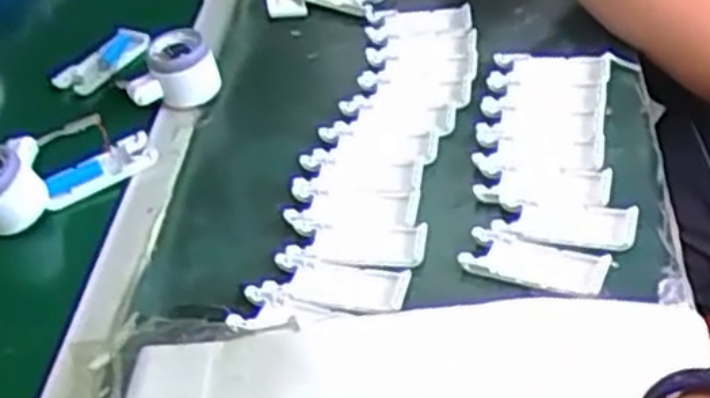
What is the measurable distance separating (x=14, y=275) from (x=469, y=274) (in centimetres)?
37.7

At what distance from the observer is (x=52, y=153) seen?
2.745 ft

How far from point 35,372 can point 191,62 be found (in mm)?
314

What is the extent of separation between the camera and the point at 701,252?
0.975m

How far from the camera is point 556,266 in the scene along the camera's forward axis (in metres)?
0.692

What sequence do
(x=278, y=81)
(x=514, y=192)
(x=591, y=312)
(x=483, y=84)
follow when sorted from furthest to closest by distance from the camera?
(x=278, y=81)
(x=483, y=84)
(x=514, y=192)
(x=591, y=312)

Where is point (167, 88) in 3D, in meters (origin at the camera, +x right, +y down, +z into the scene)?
(-0.171, -0.101, 0.884)

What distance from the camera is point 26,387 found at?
2.334ft

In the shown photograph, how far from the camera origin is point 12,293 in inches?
30.89

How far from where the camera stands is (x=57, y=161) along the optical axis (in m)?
0.838

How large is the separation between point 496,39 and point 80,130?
391 mm

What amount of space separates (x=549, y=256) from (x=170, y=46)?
0.404m

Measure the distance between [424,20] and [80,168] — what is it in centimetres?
35.2

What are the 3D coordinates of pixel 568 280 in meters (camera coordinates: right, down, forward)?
(0.151, 0.058, 0.678)

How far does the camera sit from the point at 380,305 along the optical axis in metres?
0.693

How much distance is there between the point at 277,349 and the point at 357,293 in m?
0.077

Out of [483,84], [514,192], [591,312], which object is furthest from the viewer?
[483,84]

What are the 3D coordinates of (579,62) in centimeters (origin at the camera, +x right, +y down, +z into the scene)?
(20.3, -12.3, 86.9)

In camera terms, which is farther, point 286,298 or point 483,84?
point 483,84

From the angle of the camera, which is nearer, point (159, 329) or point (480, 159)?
point (159, 329)

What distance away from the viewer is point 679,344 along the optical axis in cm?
65.4

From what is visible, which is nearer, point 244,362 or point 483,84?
point 244,362

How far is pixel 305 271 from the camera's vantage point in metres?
0.717
